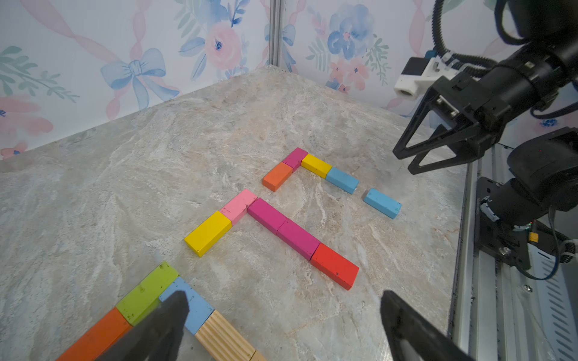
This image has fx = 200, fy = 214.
How far do I shift left or right to line up with the wood block @ [330, 262]?
right by 6.2cm

Would the gripper still be short of the wood block @ [330, 262] after advancing 8.5cm in the direction it points?
yes

What is the separation between the fingertips and the orange block @ [113, 326]?
23.1cm

From the wrist cam's point of view, where is the wooden block @ [217, 335] relative to the gripper's aim, horizontally and vertically?
left by 7.1cm, then down by 14.3cm

Which way is the blue block @ [390, 207], left or right of the gripper jaws?
right

Tell me how much farther the gripper must advance to line up with the blue block @ [390, 207].
23.4cm

